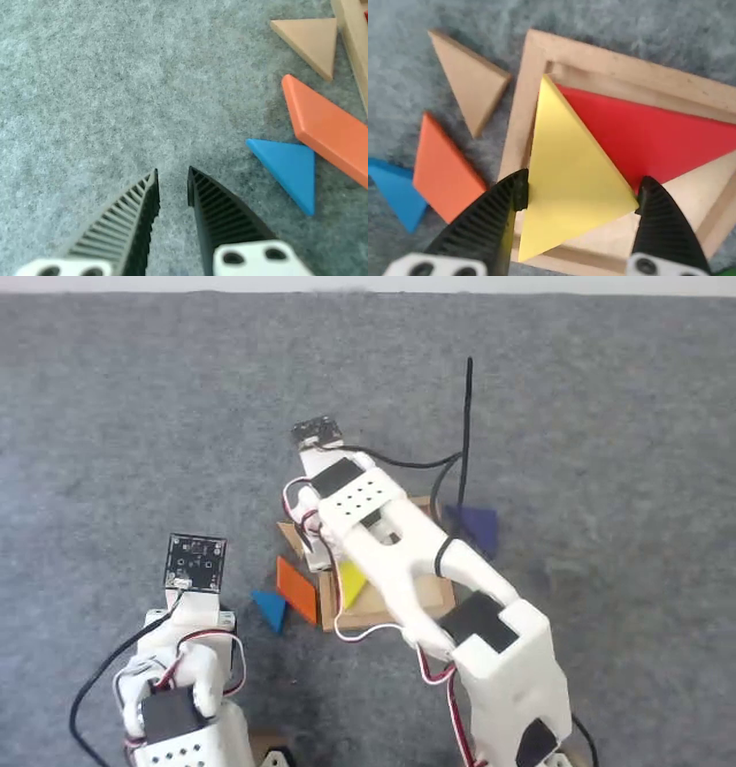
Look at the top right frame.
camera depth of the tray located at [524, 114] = 12.0 cm
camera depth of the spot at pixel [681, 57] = 11.9 cm
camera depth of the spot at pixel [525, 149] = 12.9 cm
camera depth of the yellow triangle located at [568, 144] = 10.5 cm
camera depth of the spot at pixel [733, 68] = 11.8 cm
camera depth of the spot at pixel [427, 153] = 13.3 cm
